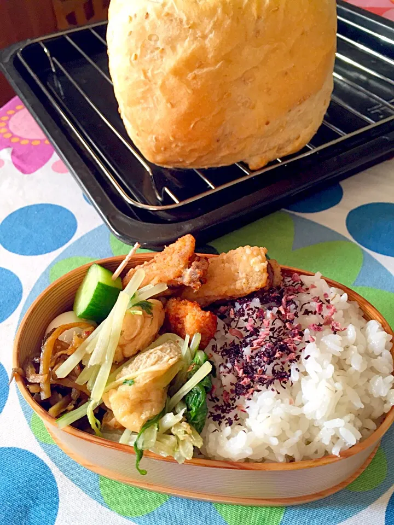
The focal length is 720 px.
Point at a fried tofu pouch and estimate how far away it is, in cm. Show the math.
Location: (144, 386)
Endpoints: (119, 422), (174, 343)
Size in pixels = √((174 − 119)² + (422 − 343)²) = 96 px
Physical size ≈ 3.9 cm
Depth = focal length × physical size / size in pixels = 720 × 3.9 / 96 = 29.2 cm
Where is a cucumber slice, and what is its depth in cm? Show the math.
Location: (97, 294)
Endpoints: (86, 318), (106, 269)
Size in pixels = √((106 − 86)² + (318 − 269)²) = 53 px
Physical size ≈ 2.4 cm
Depth = focal length × physical size / size in pixels = 720 × 2.4 / 53 = 32.6 cm
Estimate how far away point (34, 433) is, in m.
0.336
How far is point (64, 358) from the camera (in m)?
0.316
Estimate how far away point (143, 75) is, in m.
0.381
